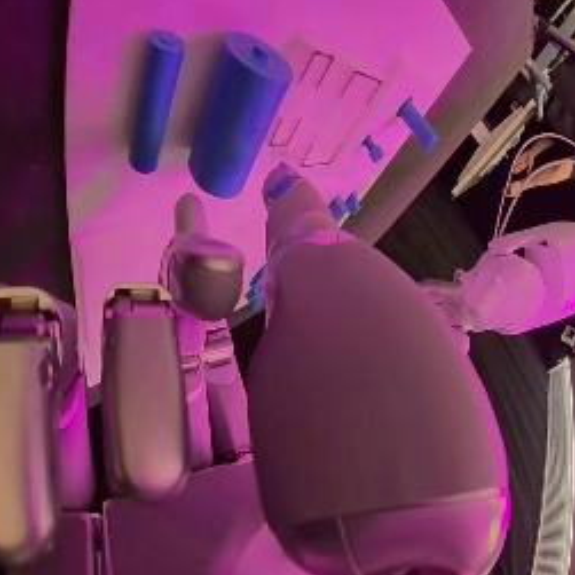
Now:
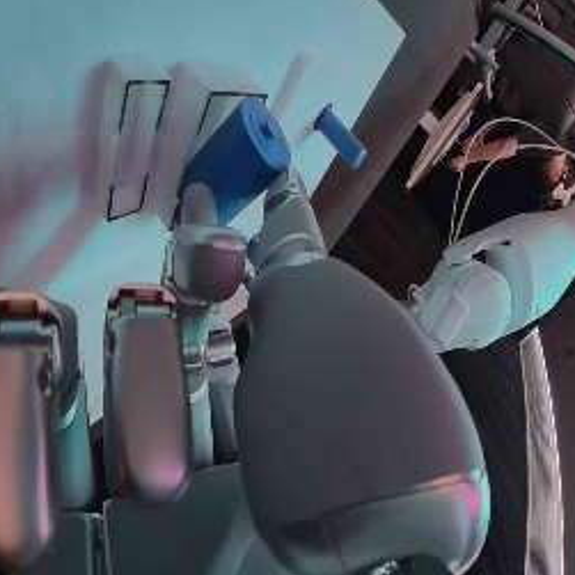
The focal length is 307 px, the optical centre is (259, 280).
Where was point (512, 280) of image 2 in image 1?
[546, 276]
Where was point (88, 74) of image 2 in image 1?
[285, 36]
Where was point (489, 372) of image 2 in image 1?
[517, 396]
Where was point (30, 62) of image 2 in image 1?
[259, 16]
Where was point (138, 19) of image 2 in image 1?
[319, 9]
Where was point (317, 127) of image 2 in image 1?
[400, 113]
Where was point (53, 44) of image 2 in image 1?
[274, 9]
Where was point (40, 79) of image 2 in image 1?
[260, 29]
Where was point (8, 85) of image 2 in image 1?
[243, 25]
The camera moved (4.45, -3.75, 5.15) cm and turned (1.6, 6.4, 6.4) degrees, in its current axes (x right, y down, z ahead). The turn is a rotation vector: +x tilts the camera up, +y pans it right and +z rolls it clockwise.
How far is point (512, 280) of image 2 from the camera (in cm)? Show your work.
Match in image 1: (546, 276)
Lens distortion: too large to triangulate
Depth by eye ≈ 29.5 cm
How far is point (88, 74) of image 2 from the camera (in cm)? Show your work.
Match in image 1: (285, 36)
Lens distortion: too large to triangulate
Depth by eye ≈ 8.5 cm
